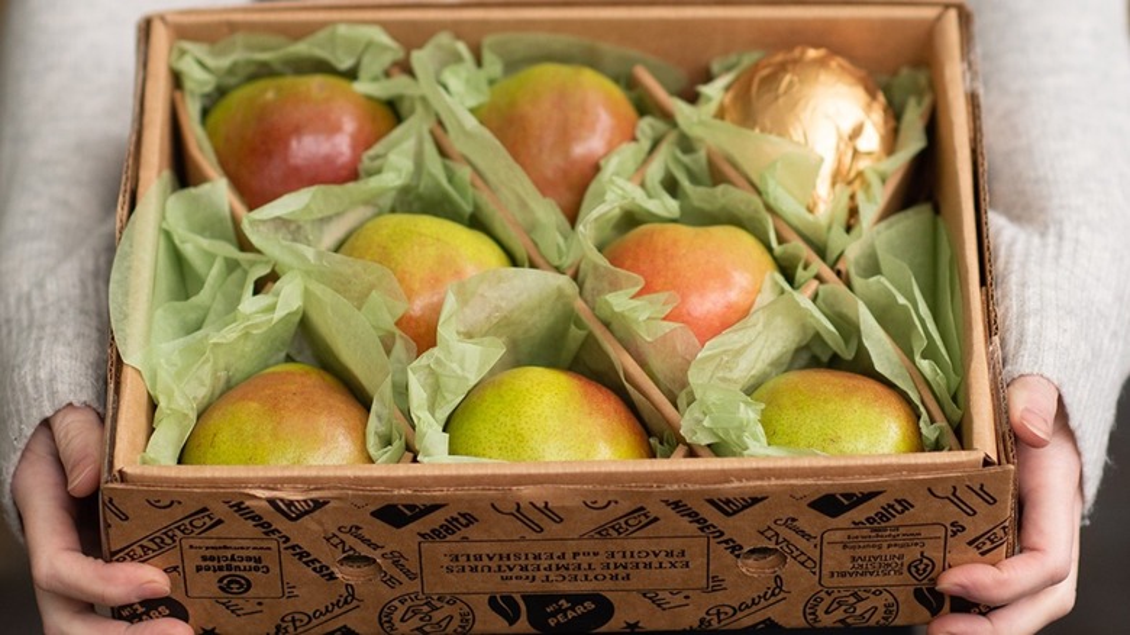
Input: The gold foil wrapped pear at pixel (816, 112): how wide?
[A] 3.6 centimeters
[B] 7.4 centimeters
[C] 0.8 centimeters
[D] 1.7 centimeters
Output: [B] 7.4 centimeters
Input: What's the camera's distance to the green pear at pixel (545, 419)?
[A] 131.1 centimeters
[B] 77.8 centimeters
[C] 46.2 centimeters
[D] 27.4 centimeters
Output: [B] 77.8 centimeters
Input: Let me know the depth of the gold foil wrapped pear at pixel (816, 112).
[A] 468.2 centimeters
[B] 154.7 centimeters
[C] 269.1 centimeters
[D] 88.9 centimeters
Output: [D] 88.9 centimeters
Input: How far apart are the red and yellow pear at pixel (293, 134) and the gold foil wrapped pear at pixel (816, 112) in real space, point to point?
[A] 23.5 centimeters
[B] 102.3 centimeters
[C] 49.0 centimeters
[D] 11.2 centimeters
Output: [A] 23.5 centimeters
